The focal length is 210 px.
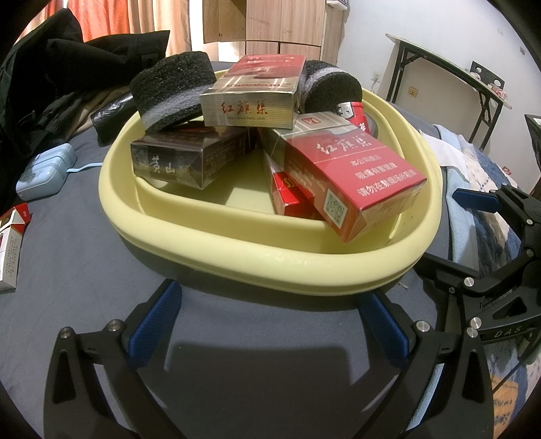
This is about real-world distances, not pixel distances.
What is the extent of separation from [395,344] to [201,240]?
9.0 cm

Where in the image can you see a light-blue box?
[44,172]

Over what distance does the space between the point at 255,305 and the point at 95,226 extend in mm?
135

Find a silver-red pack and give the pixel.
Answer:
(249, 98)

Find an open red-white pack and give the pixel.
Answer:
[12, 242]

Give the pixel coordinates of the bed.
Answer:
(84, 269)

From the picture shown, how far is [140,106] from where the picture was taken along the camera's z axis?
105 millimetres

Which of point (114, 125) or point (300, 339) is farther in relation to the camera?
point (114, 125)

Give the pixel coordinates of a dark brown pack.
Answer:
(182, 159)

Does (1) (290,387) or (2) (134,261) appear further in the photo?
(2) (134,261)

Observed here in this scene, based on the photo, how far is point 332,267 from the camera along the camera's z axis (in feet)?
0.23

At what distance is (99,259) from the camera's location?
0.352 ft

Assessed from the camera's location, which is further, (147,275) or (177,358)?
(147,275)

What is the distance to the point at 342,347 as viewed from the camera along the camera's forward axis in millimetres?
90

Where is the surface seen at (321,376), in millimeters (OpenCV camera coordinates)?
(28, 78, 81)

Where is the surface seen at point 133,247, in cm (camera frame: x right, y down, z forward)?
(-8.8, 1.6, 11.6)

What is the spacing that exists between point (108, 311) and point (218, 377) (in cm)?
7.7

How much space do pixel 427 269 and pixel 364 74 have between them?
2.00 meters

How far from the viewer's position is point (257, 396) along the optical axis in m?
0.07

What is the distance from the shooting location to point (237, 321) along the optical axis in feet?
0.32

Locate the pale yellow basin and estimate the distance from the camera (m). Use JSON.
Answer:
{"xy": [257, 257], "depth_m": 0.071}

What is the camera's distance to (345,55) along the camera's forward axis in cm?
130.5

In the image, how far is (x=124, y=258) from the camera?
0.11m
